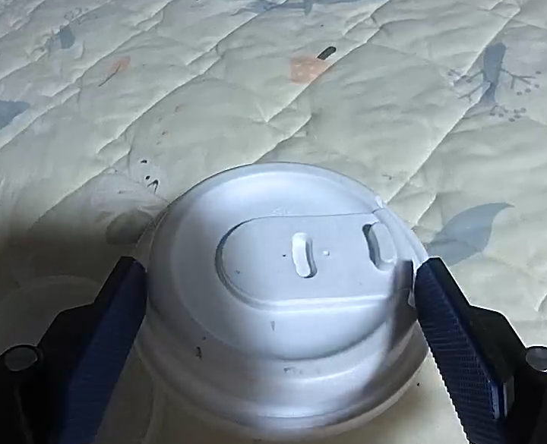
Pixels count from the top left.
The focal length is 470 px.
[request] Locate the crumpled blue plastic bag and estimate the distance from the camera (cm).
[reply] The camera can't see the crumpled blue plastic bag from here.
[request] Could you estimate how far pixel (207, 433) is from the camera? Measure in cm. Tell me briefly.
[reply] Pixel (207, 433) sits about 15.7 cm away.
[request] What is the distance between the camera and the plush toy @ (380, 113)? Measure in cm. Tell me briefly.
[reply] I don't see a plush toy.
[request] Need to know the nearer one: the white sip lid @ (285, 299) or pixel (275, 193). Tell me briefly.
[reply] Going with the white sip lid @ (285, 299).
